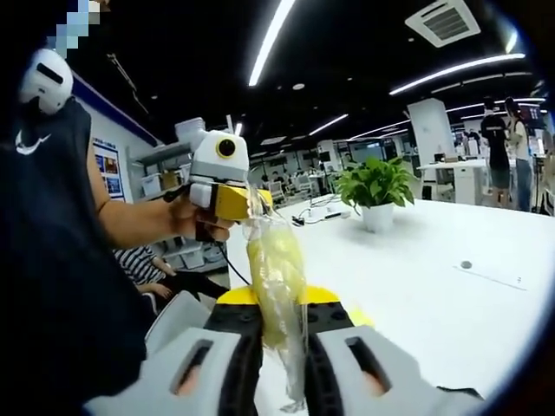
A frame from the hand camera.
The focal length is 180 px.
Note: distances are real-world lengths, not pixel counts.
**Question:** Compute the norm of the vector from pixel x=419, y=252 to pixel x=169, y=154. Reply in plain English.
**Answer:** Straight line: 275.0 centimeters.

**Question:** Depth estimate for pixel x=184, y=187, please. Reply in plain English.
**Answer:** That's 20.7 centimeters.

**Question:** Nearer to camera: pixel x=370, y=259, or pixel x=169, y=154? Reply in plain English.
**Answer:** Pixel x=370, y=259.

